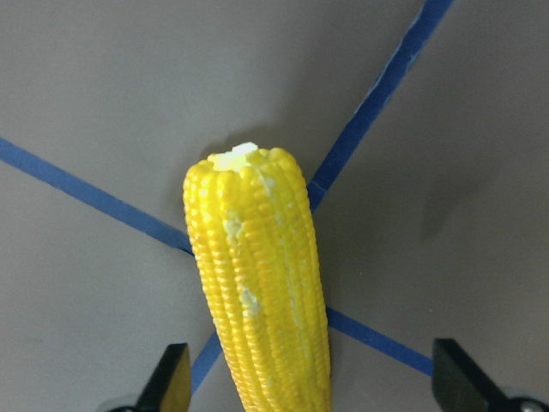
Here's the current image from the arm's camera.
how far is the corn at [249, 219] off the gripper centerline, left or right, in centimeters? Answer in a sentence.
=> For the fingers to line up with the corn, the hand should shift 2.3 cm to the left.
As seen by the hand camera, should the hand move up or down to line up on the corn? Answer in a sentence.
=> In image space, the end effector points at the corn after moving up.
